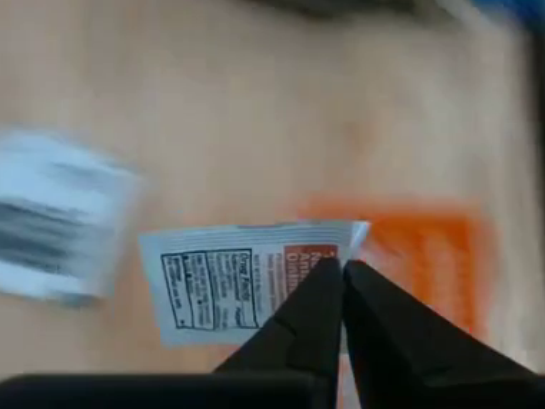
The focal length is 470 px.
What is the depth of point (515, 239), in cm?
34.4
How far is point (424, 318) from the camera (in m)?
0.075
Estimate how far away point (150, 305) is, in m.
0.185
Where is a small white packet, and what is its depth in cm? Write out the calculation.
Position in the image: (32, 226)
Edges: (13, 292), (59, 137)
Size in the image = √((59 − 13)² + (292 − 137)²) = 162 px
Actual size ≈ 5.7 cm
Distance from the camera = focal length × actual size ÷ size in the image = 470 × 5.7 ÷ 162 = 16.5 cm
